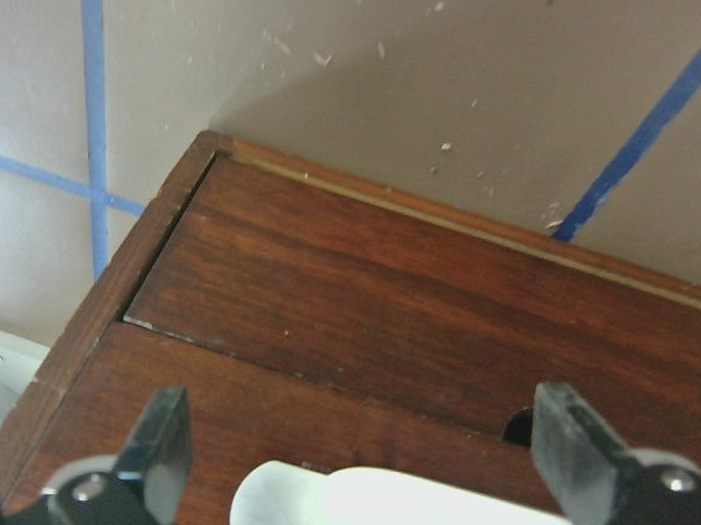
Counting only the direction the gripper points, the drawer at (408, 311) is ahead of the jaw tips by 7.3 centimeters.
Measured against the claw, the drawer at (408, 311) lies right.
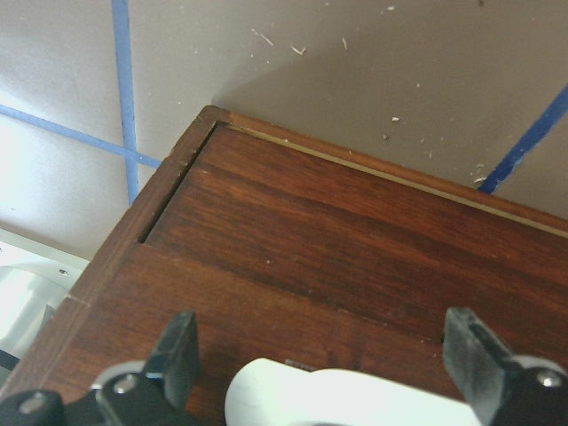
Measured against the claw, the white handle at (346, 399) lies right.
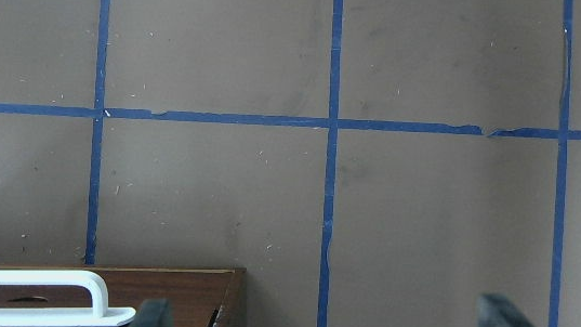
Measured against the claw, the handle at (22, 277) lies left.
